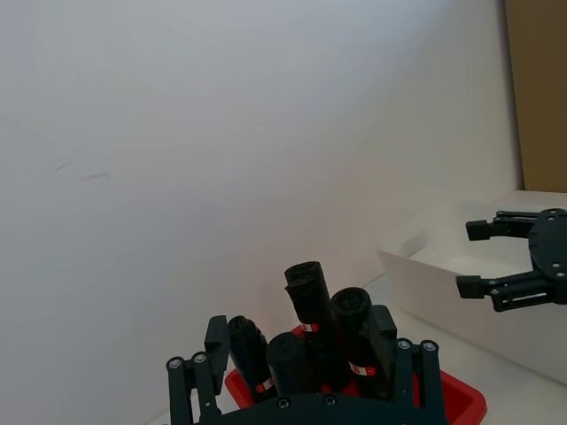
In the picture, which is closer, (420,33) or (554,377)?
(554,377)

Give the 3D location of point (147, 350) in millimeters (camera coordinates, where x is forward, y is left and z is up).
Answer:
(486, 193, -200)

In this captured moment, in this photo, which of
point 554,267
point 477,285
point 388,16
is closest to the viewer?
point 554,267

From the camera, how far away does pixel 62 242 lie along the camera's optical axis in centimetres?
42.9

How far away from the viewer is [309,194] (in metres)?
0.579

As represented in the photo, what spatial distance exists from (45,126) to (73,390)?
0.337m

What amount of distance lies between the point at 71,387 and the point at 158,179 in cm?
29.2

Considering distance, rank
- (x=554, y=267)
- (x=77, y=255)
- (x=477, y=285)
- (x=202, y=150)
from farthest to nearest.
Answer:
(x=202, y=150), (x=77, y=255), (x=477, y=285), (x=554, y=267)

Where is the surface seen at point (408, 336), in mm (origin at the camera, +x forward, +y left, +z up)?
(494, -176, -184)

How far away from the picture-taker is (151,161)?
46.8 cm

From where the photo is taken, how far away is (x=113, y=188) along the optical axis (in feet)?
1.476

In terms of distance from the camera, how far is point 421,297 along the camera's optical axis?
0.484 meters

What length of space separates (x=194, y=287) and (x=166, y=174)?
0.167 m

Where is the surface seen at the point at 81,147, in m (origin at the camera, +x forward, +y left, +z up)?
(0.430, 0.252, 0.074)

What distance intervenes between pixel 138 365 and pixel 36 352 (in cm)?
12.4

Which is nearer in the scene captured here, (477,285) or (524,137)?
(477,285)

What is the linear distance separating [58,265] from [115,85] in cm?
23.6

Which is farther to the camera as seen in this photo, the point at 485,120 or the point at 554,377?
the point at 485,120

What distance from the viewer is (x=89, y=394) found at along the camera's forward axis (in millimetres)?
457

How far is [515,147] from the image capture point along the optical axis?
2.588ft

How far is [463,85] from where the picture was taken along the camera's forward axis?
0.701 m

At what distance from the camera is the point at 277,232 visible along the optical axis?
0.561 m

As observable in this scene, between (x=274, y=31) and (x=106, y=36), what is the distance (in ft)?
0.759
